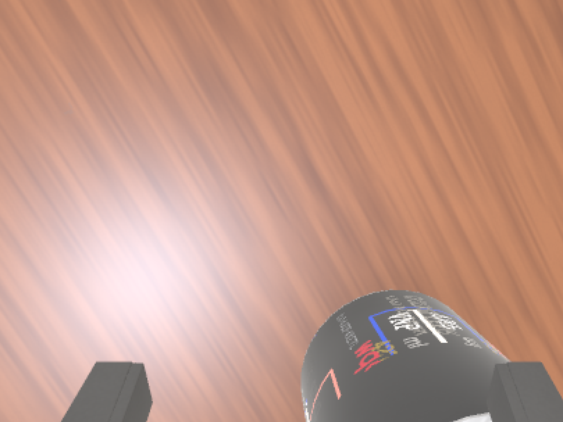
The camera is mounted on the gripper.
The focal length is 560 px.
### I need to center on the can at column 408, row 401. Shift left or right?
Right.

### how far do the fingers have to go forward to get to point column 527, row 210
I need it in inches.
4.5 inches.

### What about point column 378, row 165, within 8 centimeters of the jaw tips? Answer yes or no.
No.

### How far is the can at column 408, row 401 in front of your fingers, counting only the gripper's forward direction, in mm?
12 millimeters.

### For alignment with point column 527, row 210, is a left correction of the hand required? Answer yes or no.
No.

